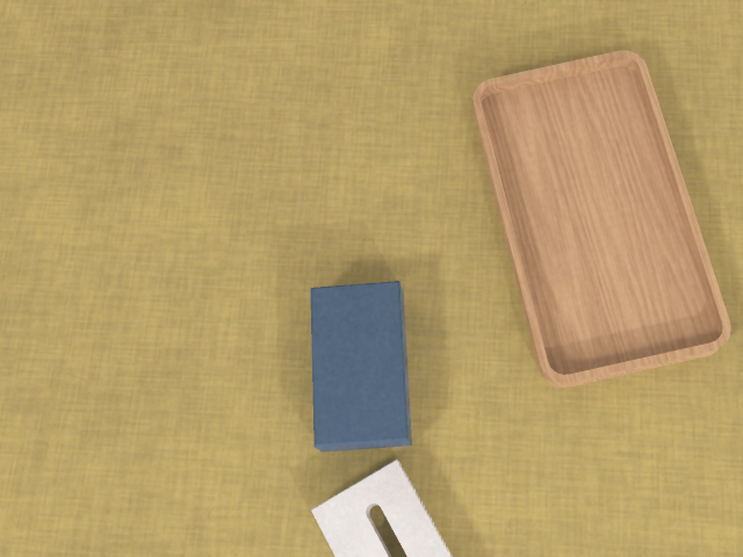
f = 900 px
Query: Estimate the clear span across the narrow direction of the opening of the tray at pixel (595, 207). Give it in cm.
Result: 9.2
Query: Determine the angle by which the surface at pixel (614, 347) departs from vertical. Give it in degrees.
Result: 90
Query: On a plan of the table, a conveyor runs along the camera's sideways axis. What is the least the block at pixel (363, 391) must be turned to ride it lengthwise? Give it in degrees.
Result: 88
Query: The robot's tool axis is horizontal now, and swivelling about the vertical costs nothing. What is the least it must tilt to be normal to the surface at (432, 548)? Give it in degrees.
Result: 90
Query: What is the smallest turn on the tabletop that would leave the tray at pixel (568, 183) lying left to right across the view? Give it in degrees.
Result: 79
